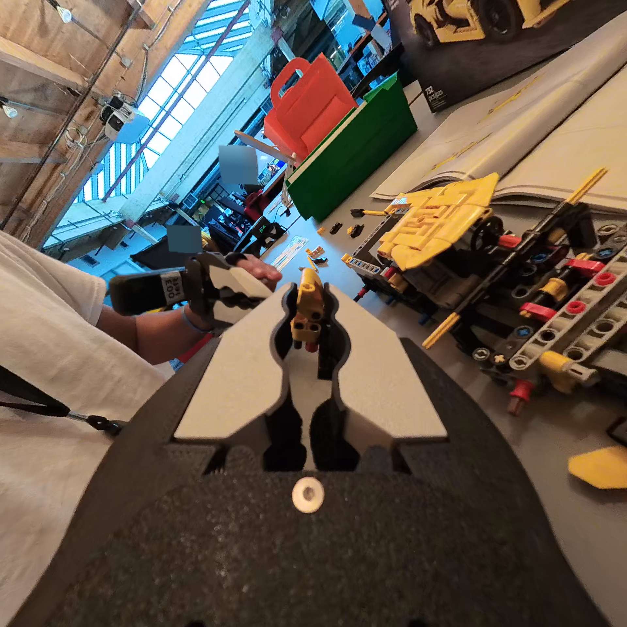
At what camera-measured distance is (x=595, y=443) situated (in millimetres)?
102

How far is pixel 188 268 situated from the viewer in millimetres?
333

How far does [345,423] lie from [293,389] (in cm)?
20.2

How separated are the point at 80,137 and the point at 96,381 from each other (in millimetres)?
5542

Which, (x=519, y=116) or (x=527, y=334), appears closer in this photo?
(x=527, y=334)

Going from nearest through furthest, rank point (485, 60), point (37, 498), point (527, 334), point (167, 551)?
point (167, 551), point (527, 334), point (37, 498), point (485, 60)

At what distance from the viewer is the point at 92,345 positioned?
0.309 meters

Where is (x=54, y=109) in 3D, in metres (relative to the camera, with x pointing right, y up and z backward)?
(-3.623, 2.852, -3.673)

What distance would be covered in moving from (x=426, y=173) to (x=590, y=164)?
0.196m

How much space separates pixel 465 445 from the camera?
0.062 meters

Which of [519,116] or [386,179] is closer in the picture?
[519,116]

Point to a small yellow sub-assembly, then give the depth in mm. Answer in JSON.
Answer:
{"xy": [308, 312], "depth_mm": 134}

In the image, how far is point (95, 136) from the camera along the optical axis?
3956mm

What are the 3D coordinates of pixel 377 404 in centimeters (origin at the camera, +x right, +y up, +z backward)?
(1.7, -2.5, -7.1)

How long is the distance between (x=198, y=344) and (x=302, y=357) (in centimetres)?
60.4

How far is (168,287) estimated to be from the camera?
326 millimetres

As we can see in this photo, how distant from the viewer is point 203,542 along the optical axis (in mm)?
44

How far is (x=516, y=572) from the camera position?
0.133 feet

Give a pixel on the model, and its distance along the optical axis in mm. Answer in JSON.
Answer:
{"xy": [475, 264], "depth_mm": 160}
